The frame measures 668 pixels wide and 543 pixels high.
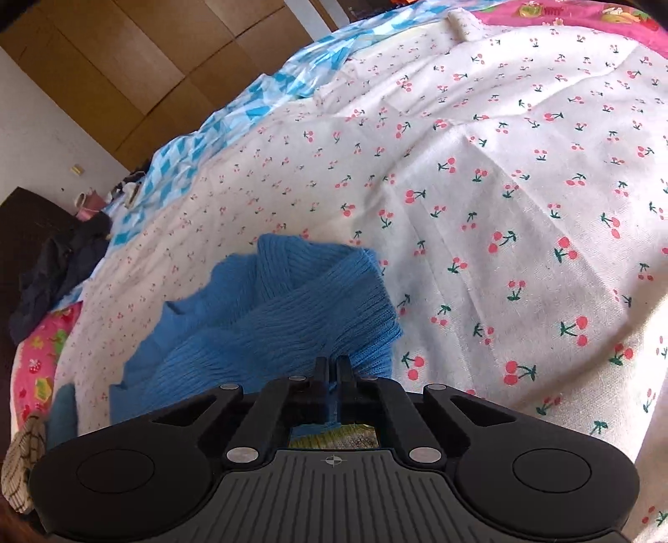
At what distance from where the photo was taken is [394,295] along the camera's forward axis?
20.9cm

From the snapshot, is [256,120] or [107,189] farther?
[107,189]

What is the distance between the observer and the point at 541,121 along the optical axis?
0.187 meters

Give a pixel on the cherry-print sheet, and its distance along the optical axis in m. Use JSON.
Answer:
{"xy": [501, 188], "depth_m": 0.172}

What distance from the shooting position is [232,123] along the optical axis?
2.051 feet

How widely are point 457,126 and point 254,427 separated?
0.245 metres

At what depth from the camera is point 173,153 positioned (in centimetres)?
92.9

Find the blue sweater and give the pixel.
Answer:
[272,318]

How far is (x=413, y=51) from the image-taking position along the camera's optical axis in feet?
1.322

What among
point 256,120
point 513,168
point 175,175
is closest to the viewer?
point 513,168

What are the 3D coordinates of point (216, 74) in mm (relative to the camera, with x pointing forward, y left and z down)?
(1655, 803, -1466)

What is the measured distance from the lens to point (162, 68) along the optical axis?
4.873 feet

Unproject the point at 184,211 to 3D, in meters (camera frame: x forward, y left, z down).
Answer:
(0.455, 0.243, -0.124)

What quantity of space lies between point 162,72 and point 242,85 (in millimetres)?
599

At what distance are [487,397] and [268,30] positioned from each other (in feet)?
7.635

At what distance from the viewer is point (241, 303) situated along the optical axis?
0.251 m

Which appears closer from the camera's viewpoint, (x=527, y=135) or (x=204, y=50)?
(x=527, y=135)

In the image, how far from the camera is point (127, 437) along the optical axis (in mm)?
53

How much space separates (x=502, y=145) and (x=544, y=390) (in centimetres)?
17.2
